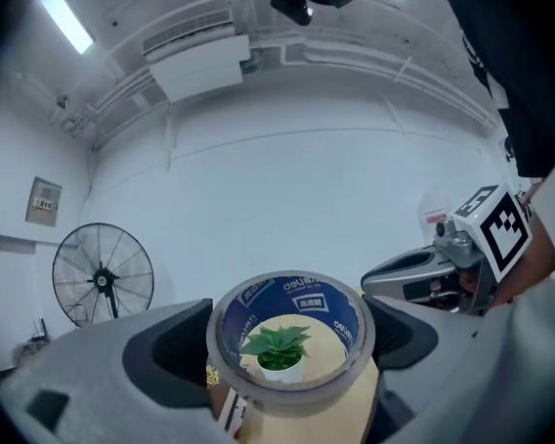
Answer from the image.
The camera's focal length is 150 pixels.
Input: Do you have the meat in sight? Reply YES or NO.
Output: NO.
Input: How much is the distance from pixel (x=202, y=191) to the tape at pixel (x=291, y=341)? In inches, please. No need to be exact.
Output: 48 in.
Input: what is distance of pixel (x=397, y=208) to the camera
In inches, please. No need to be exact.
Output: 42 in.
